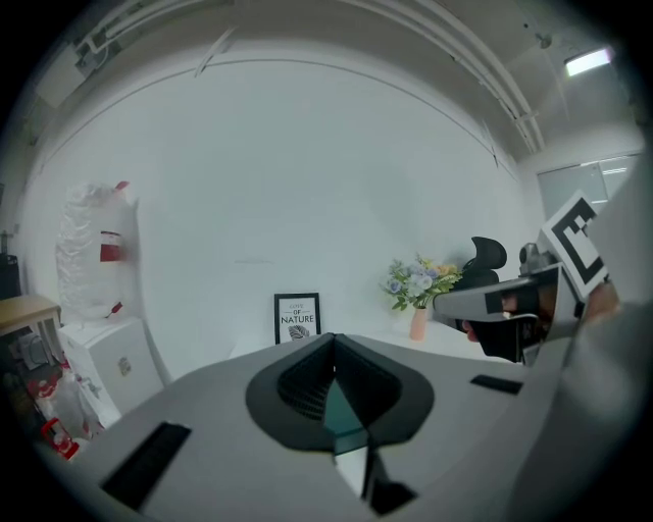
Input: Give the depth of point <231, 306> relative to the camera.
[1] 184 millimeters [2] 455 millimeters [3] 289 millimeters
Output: 2
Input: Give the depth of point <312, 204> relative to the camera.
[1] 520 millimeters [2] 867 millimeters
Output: 1
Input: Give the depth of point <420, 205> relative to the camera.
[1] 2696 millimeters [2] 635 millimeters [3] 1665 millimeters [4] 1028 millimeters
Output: 2
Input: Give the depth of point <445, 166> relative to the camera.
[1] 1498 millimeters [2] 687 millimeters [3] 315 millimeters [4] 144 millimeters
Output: 2
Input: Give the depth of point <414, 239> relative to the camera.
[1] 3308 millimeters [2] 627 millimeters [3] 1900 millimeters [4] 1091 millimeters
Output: 2
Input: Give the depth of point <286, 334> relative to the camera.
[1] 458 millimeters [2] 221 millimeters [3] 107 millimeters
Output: 1
